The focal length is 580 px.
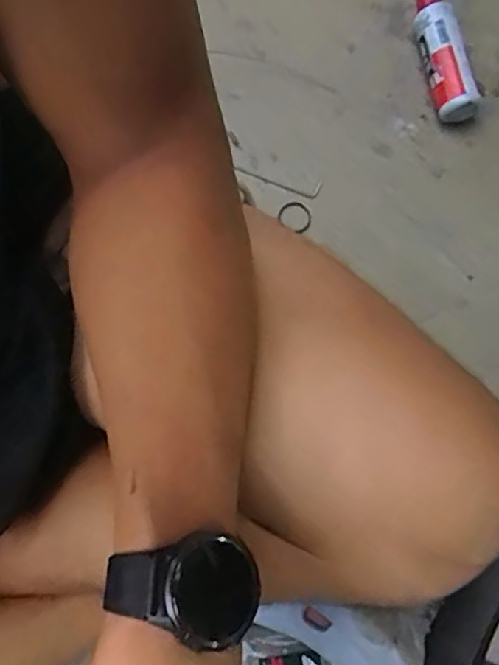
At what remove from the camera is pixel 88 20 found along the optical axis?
0.799ft

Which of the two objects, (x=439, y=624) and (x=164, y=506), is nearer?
(x=164, y=506)

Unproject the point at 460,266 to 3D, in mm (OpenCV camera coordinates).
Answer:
(209, -66, 592)

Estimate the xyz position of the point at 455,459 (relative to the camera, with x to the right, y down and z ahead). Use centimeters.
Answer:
(10.7, 6.6, 31.1)

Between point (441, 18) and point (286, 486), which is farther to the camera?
point (441, 18)

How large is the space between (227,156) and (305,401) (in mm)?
141

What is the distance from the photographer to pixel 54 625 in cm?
42.3

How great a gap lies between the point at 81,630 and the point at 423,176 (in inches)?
20.21

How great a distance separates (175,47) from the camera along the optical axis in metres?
0.278

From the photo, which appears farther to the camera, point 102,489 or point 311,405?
point 102,489

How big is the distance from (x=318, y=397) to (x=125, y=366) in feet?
0.341

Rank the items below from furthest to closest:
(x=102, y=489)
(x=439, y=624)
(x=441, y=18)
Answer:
1. (x=441, y=18)
2. (x=439, y=624)
3. (x=102, y=489)

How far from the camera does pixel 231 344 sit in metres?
0.303

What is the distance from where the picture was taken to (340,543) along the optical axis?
303 millimetres

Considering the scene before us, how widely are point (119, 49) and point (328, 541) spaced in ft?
0.844

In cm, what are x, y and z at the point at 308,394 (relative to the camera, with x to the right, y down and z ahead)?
(3.1, 3.3, 31.5)

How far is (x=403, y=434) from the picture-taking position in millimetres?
313

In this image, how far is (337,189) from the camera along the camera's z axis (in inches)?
23.79

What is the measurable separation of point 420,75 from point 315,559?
1.693 ft

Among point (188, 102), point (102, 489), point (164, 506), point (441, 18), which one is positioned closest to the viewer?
point (164, 506)

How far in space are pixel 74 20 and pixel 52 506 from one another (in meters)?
0.312

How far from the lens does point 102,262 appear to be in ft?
0.945

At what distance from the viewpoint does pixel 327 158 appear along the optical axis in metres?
0.617
